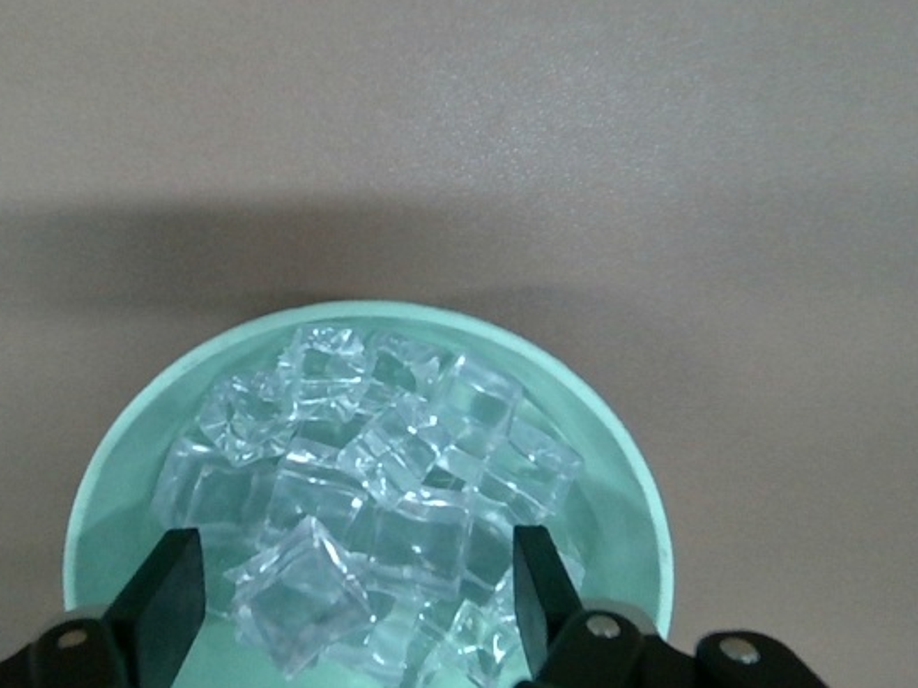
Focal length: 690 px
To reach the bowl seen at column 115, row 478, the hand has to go left.
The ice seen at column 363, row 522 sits 18.1 cm from the camera.
